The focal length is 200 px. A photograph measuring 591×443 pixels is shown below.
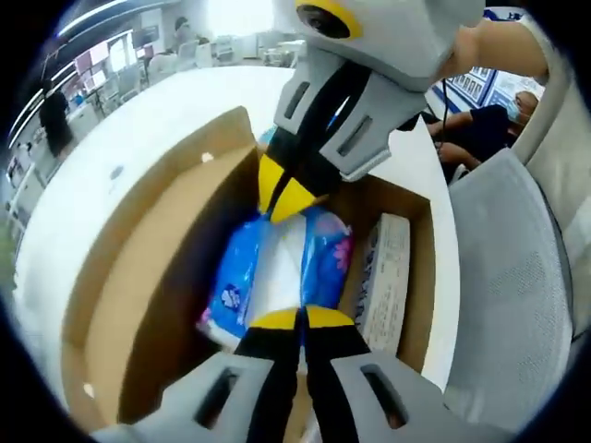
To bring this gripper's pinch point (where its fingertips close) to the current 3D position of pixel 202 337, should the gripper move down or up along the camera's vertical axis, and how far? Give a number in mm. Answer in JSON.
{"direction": "down", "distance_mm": 48}

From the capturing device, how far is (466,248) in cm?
23.3

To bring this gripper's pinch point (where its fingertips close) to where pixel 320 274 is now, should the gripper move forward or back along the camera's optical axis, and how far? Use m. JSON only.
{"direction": "forward", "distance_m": 0.024}

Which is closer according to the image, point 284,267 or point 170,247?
point 170,247

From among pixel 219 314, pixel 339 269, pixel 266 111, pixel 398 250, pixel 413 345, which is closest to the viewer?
pixel 413 345

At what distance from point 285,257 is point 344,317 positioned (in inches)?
2.80

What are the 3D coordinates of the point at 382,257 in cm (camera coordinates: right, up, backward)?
(5.8, -2.8, -13.2)

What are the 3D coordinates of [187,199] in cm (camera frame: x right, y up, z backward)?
(-9.1, 1.6, -13.5)

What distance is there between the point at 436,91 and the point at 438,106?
1.256 ft

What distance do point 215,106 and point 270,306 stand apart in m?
0.45

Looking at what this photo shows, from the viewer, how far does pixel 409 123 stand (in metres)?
0.09

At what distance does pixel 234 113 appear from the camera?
0.479 feet

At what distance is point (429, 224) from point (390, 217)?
36 millimetres

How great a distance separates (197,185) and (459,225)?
0.38 metres

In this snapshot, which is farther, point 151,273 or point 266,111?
point 266,111

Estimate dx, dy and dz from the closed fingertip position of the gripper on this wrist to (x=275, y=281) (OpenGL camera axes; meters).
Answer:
(-0.017, 0.005, -0.011)

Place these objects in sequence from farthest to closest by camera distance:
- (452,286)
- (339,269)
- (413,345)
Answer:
(452,286) → (339,269) → (413,345)

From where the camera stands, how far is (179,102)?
1.309 ft

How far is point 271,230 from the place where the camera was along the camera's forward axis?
15.2 cm

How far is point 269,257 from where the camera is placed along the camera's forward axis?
5.65 inches

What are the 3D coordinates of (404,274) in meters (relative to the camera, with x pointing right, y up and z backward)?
(0.075, -0.040, -0.125)

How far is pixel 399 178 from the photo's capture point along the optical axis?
0.920 feet

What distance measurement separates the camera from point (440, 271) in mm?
197

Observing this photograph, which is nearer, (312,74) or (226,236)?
(312,74)

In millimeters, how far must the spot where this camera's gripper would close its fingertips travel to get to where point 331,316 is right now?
39

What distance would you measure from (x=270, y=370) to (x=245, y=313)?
0.230 ft

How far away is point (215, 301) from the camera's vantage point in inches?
4.64
